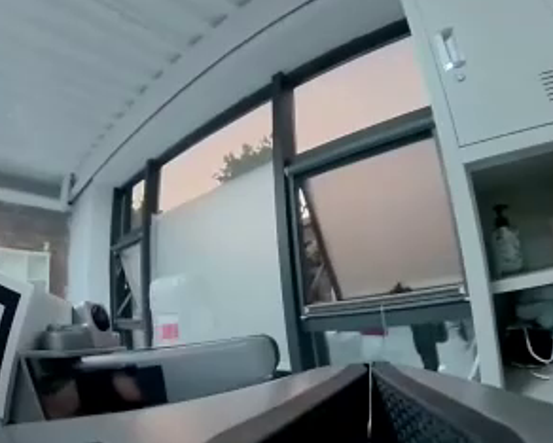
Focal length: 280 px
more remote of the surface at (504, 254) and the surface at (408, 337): The surface at (408, 337).
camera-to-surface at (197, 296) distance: 4.0 feet.
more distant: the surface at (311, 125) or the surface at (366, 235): The surface at (311, 125).
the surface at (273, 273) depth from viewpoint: 5.3 feet.
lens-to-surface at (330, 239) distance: 4.9 feet.
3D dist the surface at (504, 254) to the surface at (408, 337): 2.8 feet.
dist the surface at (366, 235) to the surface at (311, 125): 2.5 feet.
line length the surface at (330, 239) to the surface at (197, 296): 2.3 feet.
